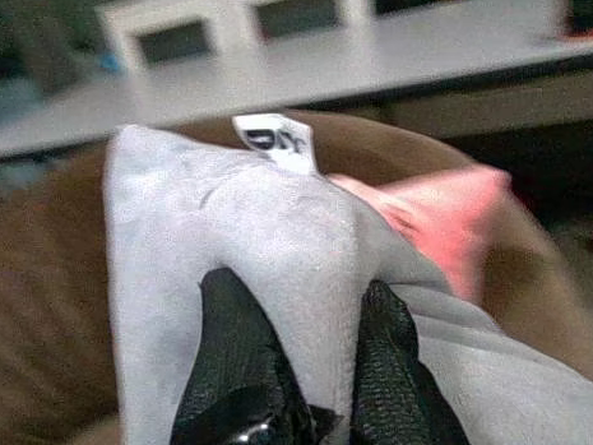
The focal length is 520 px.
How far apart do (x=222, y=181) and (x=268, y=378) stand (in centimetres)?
5.7

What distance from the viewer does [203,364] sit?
6.3cm

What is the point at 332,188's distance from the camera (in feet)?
0.312

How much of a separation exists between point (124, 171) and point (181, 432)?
9.6 cm

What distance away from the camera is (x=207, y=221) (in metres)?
0.099

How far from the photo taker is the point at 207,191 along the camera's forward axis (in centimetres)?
10.9

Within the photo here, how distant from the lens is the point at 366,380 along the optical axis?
6.2cm

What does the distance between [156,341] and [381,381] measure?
2.55 inches

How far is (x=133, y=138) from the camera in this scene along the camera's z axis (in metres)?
0.150

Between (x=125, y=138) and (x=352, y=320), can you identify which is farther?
(x=125, y=138)

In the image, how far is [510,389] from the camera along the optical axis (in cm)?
9.6

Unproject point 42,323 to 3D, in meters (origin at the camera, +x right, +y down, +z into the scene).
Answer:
(-0.347, 0.138, 0.684)

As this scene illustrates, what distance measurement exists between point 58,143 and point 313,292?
0.938m

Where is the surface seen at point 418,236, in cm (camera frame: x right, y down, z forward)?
(9.3, 1.1, 40.6)

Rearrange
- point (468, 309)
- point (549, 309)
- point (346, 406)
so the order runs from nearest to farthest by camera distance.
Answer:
point (346, 406) → point (468, 309) → point (549, 309)

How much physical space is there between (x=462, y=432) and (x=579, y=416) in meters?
0.043

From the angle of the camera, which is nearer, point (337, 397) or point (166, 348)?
point (337, 397)

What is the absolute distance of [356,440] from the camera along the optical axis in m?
0.058

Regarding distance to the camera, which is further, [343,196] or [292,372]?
[343,196]

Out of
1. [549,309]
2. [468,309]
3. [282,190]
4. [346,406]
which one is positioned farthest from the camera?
[549,309]

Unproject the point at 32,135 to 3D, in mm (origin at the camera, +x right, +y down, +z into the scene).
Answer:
(-507, -167, 976)

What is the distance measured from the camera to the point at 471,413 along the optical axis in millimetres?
92
